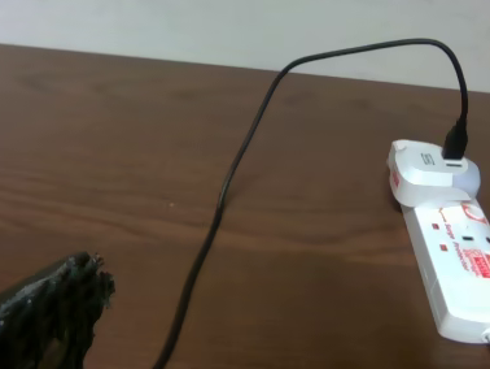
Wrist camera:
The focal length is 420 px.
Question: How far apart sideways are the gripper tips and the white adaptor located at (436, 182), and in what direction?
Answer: Right 4.1 inches.

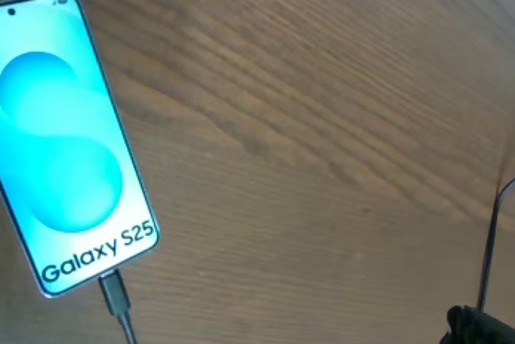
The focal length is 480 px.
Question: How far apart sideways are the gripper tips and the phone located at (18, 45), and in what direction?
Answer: Left 4.0 inches.

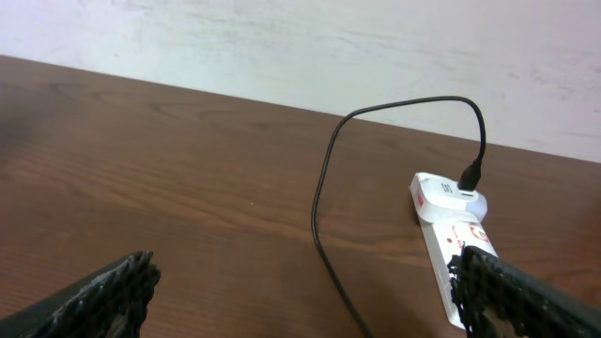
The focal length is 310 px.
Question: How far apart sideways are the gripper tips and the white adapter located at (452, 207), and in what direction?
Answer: Right 6.3 inches.

